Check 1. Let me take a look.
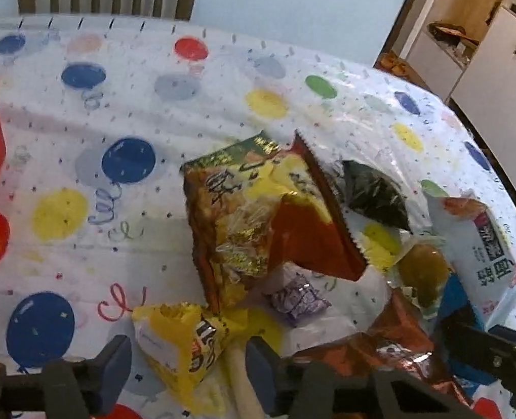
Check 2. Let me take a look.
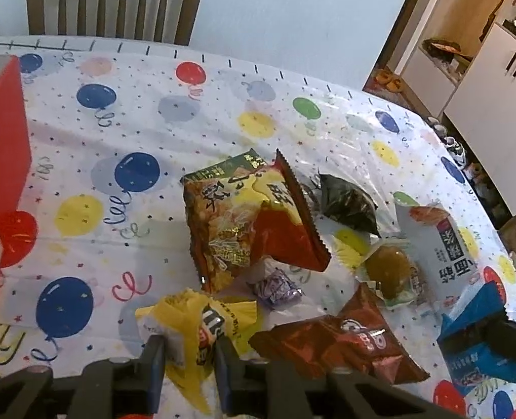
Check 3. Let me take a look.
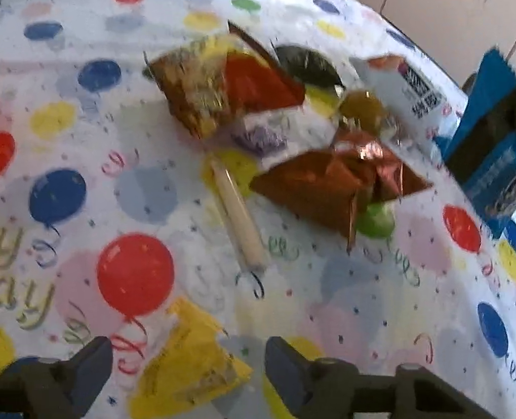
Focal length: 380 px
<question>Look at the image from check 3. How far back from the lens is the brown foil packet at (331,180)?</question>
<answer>22 cm.</answer>
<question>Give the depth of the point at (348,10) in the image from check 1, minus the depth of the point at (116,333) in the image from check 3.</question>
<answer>89 cm.</answer>
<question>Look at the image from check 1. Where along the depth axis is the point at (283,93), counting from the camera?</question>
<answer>39 cm.</answer>
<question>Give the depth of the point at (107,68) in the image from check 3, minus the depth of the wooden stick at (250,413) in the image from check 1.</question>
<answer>13 cm.</answer>
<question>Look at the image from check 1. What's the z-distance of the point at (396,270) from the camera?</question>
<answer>27 cm.</answer>
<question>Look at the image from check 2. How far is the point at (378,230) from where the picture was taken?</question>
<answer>37 cm.</answer>
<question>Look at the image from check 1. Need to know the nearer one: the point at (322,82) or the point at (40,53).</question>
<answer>The point at (40,53).</answer>
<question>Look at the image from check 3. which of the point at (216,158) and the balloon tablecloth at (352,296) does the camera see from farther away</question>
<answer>The point at (216,158).</answer>
